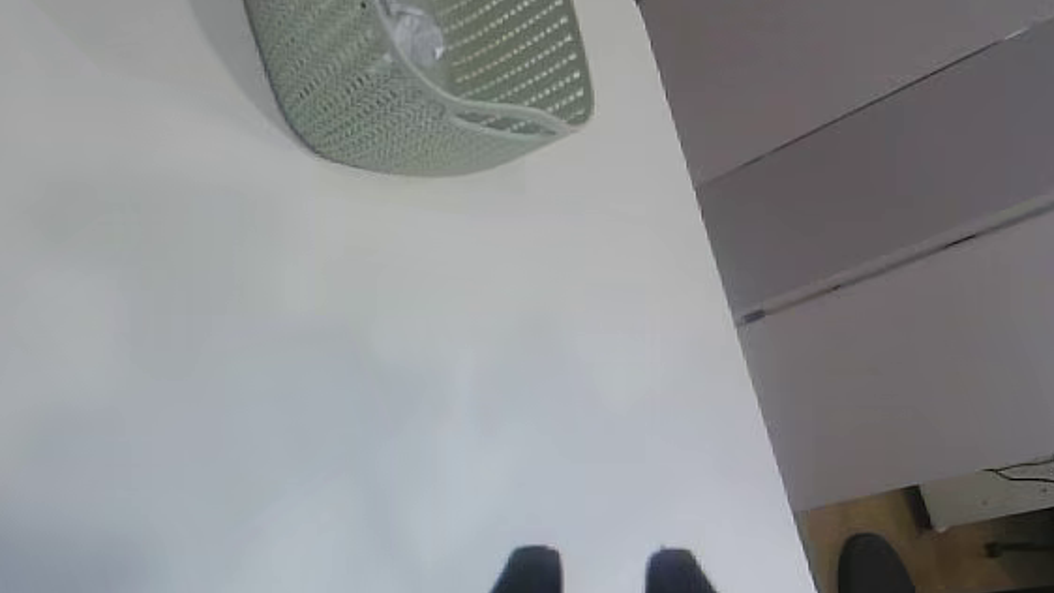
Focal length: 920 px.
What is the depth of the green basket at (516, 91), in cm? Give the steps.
Actual size ≈ 16.5 cm
Edges: (265, 65), (586, 65)
Apparent size = 586 - 265 = 321 px
Depth = focal length * actual size / apparent size = 920 * 16.5 / 321 = 47.3 cm
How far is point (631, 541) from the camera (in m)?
0.55
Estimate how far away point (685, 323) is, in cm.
67.6
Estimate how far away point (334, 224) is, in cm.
45.2
